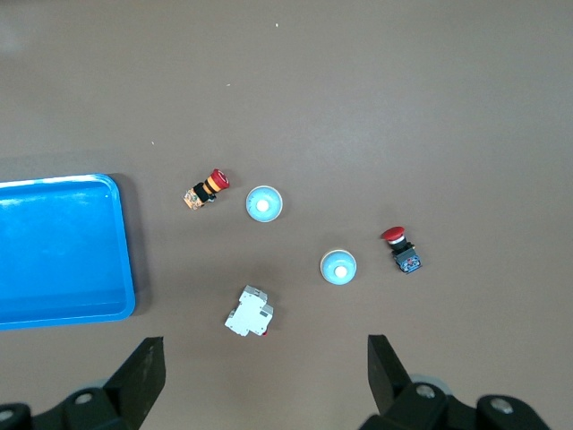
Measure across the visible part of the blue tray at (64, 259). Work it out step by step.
Real span ≈ 25.9 cm
Edge pixels: (56, 178), (68, 323)
Span in pixels = √((68 − 56)² + (323 − 178)²) = 145 px
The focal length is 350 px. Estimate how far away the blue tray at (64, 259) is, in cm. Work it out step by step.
Depth = focal length × real span ÷ span in pixels = 350 × 25.9 ÷ 145 = 62.5 cm
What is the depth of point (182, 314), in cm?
64.3
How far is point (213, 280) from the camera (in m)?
0.634
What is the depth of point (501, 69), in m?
0.577
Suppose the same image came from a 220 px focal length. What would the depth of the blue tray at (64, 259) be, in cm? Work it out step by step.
Depth = focal length × real span ÷ span in pixels = 220 × 25.9 ÷ 145 = 39.3 cm
